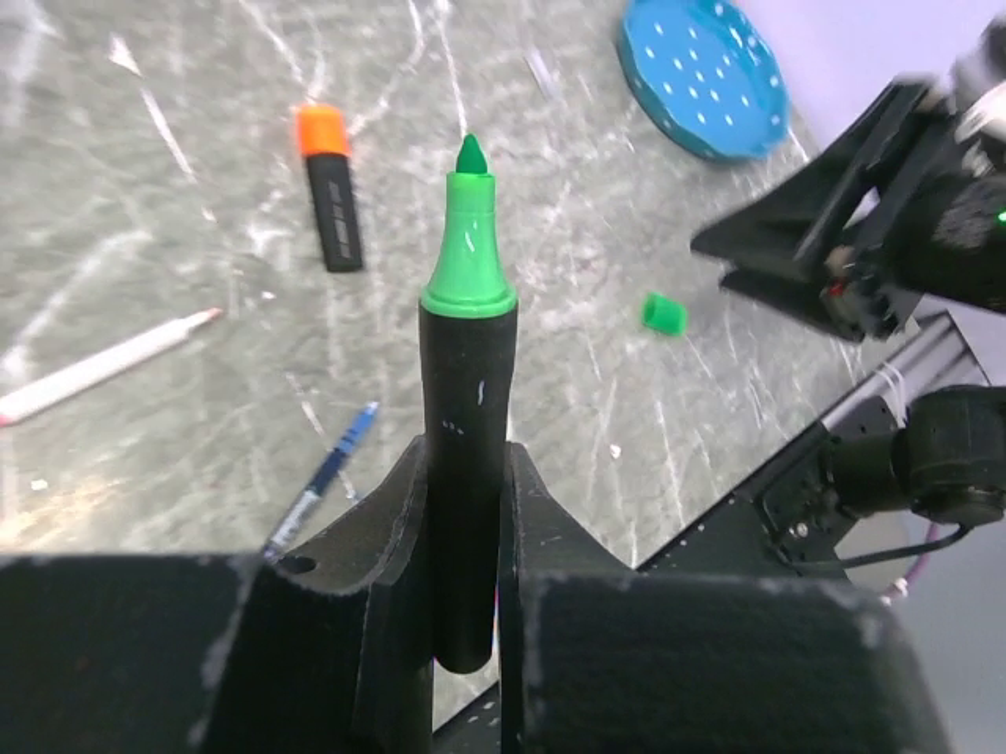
Operator: the green cap at pixel (665, 314) or the stubby black highlighter at pixel (323, 140) nearer to camera
Robot: stubby black highlighter
Operator: What's the distance to the green-tip marker at pixel (469, 297) from the camera position? In centimeters, please. A rough figure will do.
Robot: 10
Operator: Planning a pinch grasp: is the stubby black highlighter at pixel (323, 140) narrower than the 4 cm finger gap? (Y/N)
Robot: Y
